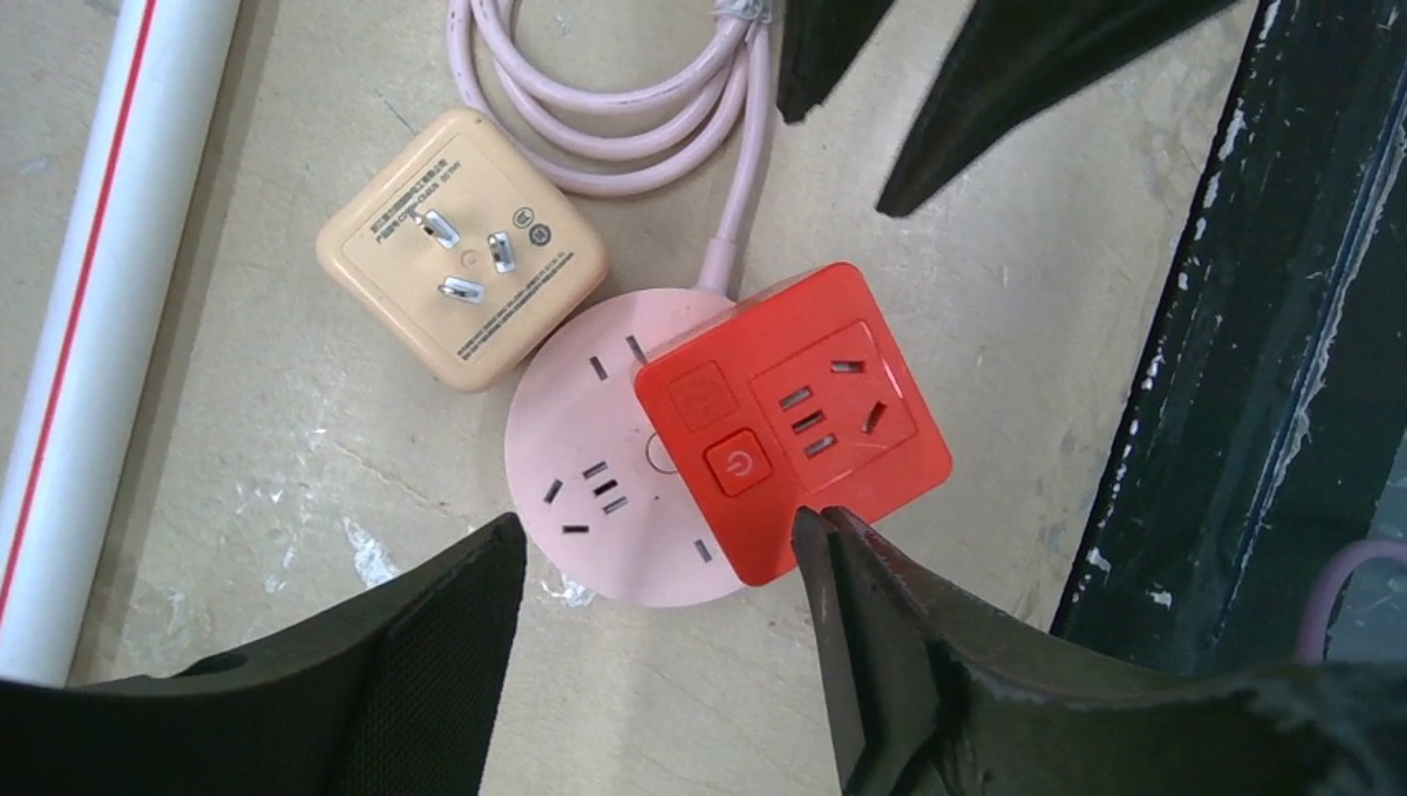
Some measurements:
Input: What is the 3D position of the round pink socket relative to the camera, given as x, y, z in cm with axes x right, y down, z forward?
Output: (-3.3, 3.4, 22.1)
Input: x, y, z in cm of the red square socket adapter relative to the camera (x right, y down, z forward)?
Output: (1.5, -0.2, 16.4)
